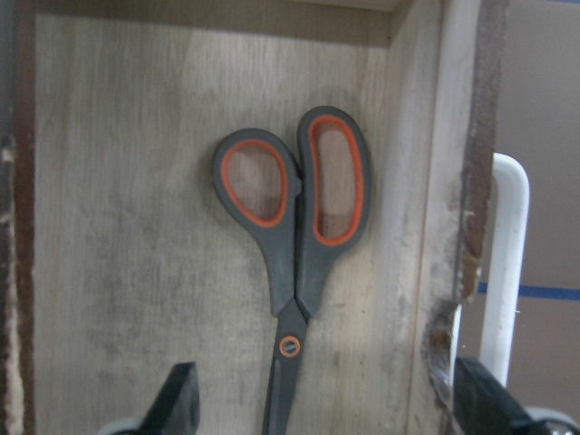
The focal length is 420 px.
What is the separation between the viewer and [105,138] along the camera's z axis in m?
0.198

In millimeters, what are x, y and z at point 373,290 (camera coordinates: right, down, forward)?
(42, 36, 213)

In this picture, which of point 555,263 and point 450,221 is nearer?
point 450,221

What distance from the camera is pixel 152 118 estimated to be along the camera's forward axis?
0.200m

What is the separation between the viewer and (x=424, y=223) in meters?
0.177

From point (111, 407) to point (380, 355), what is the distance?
135 millimetres

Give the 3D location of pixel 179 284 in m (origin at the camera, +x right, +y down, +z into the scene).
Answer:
(-0.054, 0.032, 0.206)

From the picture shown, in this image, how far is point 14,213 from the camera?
0.120m

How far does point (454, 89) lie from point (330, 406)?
0.541ft

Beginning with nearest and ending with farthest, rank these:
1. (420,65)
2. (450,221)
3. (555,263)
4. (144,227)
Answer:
(450,221), (420,65), (144,227), (555,263)

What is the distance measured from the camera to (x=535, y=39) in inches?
12.71

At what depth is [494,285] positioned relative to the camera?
192 mm

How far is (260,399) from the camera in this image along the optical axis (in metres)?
0.217

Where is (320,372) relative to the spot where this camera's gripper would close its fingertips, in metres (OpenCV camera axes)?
(0.003, 0.022, 0.058)

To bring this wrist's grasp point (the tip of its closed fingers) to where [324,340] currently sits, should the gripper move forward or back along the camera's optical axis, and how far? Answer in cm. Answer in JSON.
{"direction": "forward", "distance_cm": 5.7}

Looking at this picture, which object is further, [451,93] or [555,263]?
[555,263]

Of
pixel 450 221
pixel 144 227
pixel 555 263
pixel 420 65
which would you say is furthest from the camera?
pixel 555 263

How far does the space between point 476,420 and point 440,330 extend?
4.6cm

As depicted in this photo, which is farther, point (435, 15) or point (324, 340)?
point (324, 340)

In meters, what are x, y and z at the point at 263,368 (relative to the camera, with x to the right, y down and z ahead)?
(-0.014, 0.076, 0.215)

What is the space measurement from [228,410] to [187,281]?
2.80 inches

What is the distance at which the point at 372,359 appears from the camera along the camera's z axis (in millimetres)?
212

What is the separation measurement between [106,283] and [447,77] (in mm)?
177

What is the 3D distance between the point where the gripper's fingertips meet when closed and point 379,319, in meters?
0.056

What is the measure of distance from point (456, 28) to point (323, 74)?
0.216ft

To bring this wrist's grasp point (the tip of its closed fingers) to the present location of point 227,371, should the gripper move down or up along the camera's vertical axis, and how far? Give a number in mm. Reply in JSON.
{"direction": "down", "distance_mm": 19}

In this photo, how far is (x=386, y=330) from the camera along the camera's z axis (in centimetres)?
20.0
